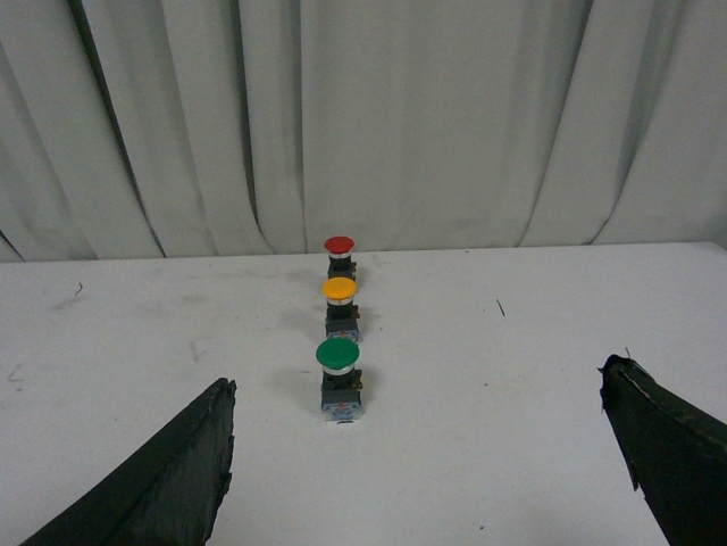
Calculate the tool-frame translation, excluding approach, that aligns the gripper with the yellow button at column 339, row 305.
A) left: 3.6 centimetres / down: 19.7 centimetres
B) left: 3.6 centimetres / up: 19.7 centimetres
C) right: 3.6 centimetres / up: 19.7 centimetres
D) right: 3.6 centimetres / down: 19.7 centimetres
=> A)
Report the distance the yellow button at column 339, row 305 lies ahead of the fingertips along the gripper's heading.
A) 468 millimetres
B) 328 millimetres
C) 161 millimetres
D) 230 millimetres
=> B)
